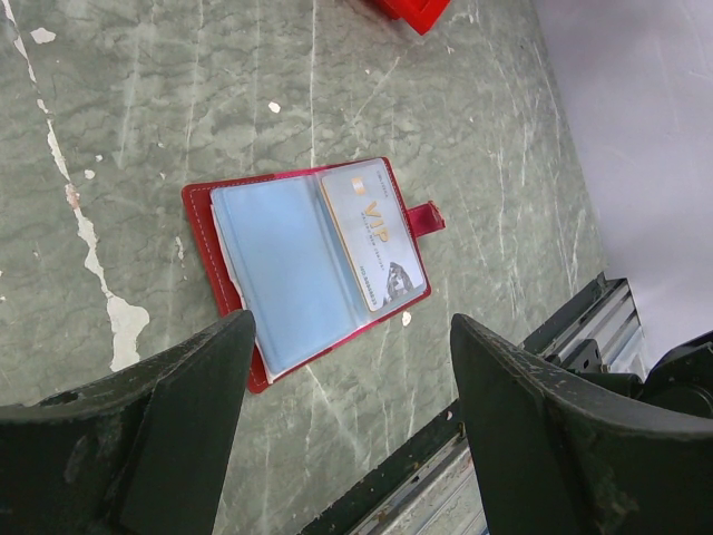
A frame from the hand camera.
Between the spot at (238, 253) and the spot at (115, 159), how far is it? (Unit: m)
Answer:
0.068 meters
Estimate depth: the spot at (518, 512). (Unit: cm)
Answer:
9.0 centimeters
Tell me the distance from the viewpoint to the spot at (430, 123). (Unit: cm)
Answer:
36.2 centimeters
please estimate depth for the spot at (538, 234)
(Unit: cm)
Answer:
46.3 centimeters
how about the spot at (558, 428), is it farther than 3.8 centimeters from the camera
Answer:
Yes
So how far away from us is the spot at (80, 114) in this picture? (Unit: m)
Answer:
0.186 meters
